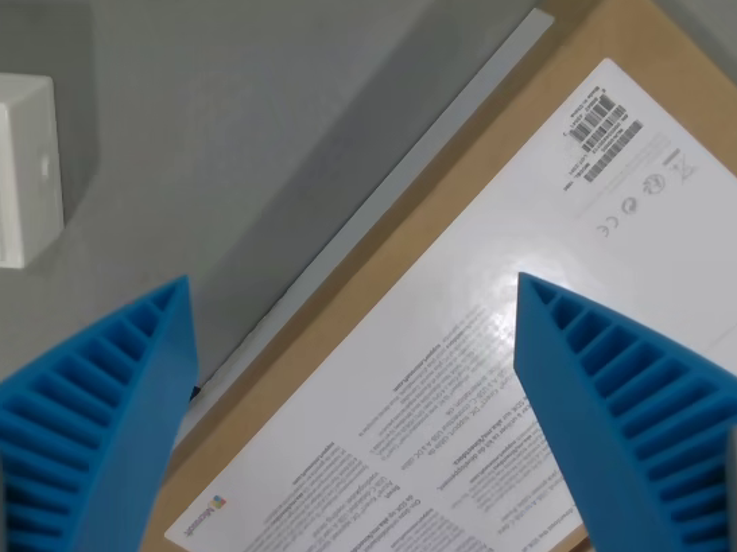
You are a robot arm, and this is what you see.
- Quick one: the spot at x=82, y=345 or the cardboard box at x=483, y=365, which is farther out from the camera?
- The cardboard box at x=483, y=365.
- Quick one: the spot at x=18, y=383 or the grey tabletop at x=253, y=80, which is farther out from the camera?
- The grey tabletop at x=253, y=80.
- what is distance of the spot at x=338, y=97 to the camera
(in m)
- About 0.319 m.
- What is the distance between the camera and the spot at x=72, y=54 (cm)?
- About 30.9 cm.
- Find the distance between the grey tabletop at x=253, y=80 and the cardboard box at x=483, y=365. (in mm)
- About 139 mm.
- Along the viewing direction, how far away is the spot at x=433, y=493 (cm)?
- About 32.2 cm.
